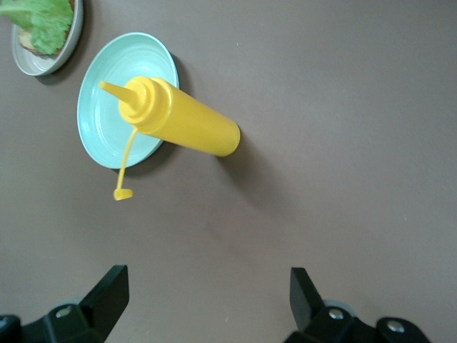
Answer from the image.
shift to point the jaws at the yellow squeeze bottle (inches)	1.6 left / 3.9 up
the mint-green plate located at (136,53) left-right relation to gripper	left
the mint-green plate vertical displacement from fingertip boresight, wrist camera (inches)	8.2 up
fingertip plane to the yellow squeeze bottle (inches)	2.4
